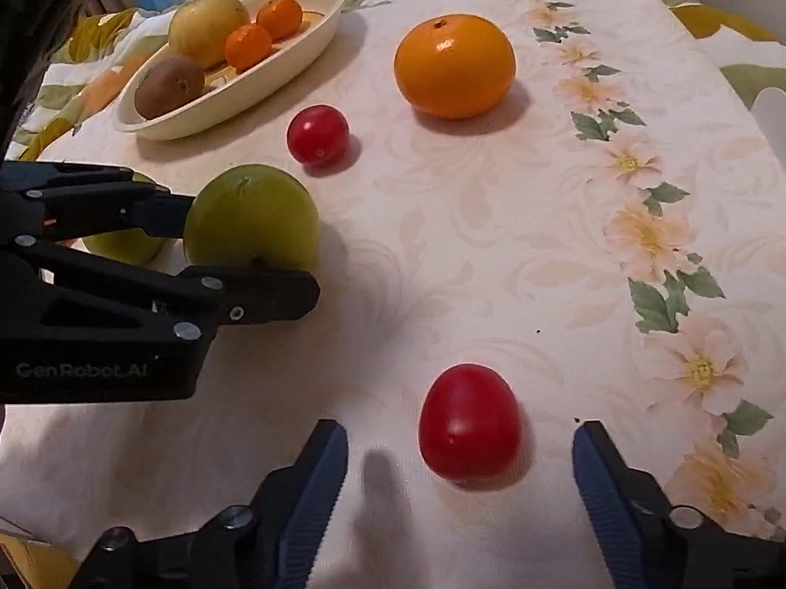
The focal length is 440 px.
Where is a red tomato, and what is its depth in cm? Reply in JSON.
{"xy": [469, 423], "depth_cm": 11.7}
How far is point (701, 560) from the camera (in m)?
0.059
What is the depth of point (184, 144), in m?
0.240
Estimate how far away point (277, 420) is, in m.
0.148
